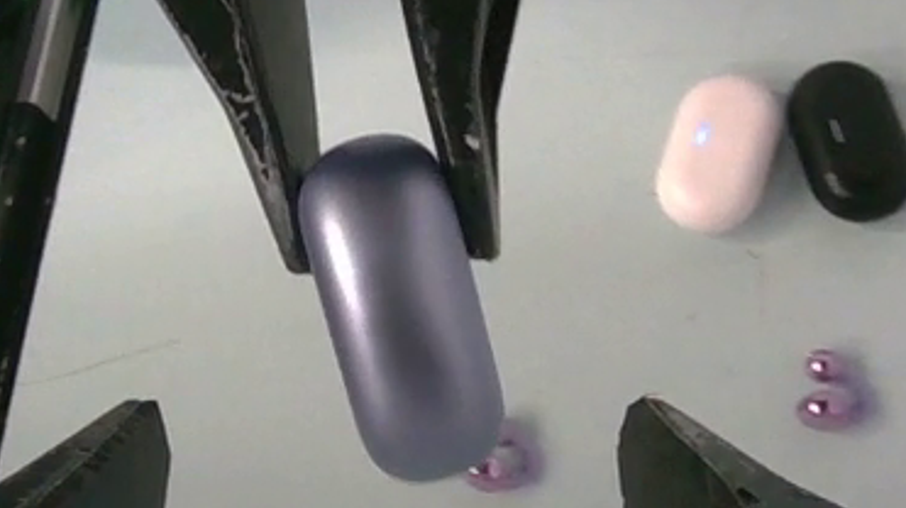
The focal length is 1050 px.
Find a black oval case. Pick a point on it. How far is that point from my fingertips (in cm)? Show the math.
Where the fingertips would meet: at (393, 423), depth ≈ 14.9 cm
Black oval case: at (843, 125), depth ≈ 39.7 cm
Forward = object depth − fingertip depth = 39.7 − 14.9 = 24.8 cm
Right of the fingertips ≈ 17.0 cm
Down from the fingertips ≈ -8.4 cm
Distance = √(forward² + right² + down²) = √(24.8² + 17.0² + (-8.4)²) = 31.2 cm
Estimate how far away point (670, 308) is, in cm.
41.1
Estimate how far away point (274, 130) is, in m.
0.182
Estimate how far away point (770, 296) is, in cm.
40.5
